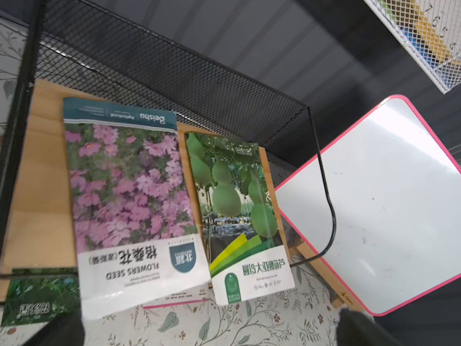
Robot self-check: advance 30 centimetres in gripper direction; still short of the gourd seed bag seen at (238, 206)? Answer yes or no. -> no
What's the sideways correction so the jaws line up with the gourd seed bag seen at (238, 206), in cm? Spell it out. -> right by four centimetres
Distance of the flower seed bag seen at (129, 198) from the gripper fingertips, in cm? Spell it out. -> sixteen centimetres
